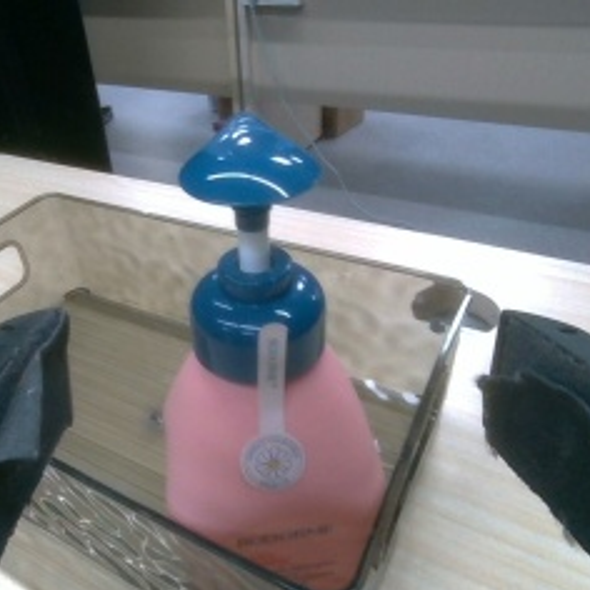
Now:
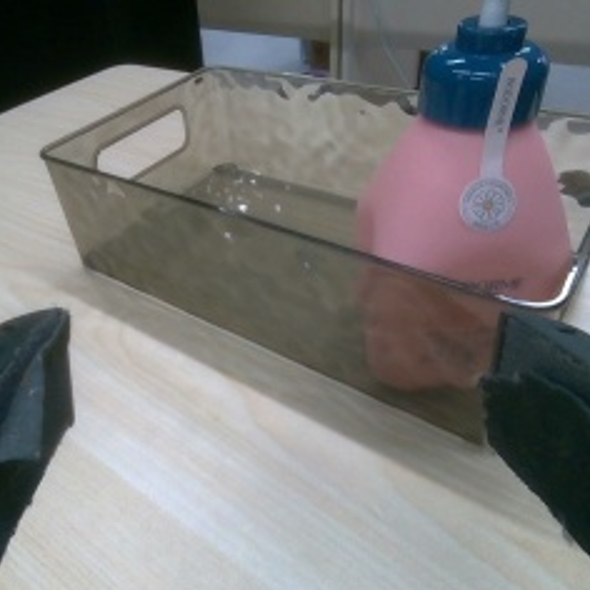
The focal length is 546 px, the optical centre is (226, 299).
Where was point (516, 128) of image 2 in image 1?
[294, 379]
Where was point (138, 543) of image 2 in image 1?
out of view
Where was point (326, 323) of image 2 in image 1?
[134, 555]
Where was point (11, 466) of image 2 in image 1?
on the gripper
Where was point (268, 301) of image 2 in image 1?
[74, 521]
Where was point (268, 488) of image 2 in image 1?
out of view
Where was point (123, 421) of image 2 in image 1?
out of view
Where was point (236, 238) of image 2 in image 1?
hidden
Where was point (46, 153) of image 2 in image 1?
out of view
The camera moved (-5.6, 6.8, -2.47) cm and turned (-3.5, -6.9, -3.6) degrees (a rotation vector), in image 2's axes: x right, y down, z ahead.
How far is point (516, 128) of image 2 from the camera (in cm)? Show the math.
Same point in image 1: (294, 379)
Lens distortion: small
With the camera's turn undone = (294, 379) rotated by (3.5, 6.9, 3.6) degrees = (357, 353)
Parallax in y = 353 - 128 = 225 px
Pixels from centre = 353 - 299 = 54 px
Depth = (focal length * move down - pixels from centre * move ahead) / parallax = (546 * 6.8 - 54 * (-2.47)) / 225 = (3712.8 - (-133.38)) / 225 = 3846.18 / 225 = 17.1 cm
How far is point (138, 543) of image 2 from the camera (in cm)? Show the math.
Same point in image 1: out of view, so can't triangulate
Estimated depth: about 20.2 cm
